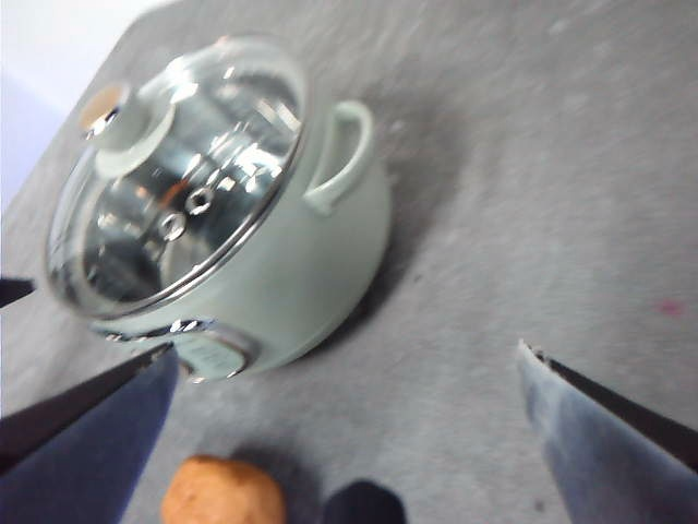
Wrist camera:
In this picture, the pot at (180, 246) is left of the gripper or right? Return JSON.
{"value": "left"}
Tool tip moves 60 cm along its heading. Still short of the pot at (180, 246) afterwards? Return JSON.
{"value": false}
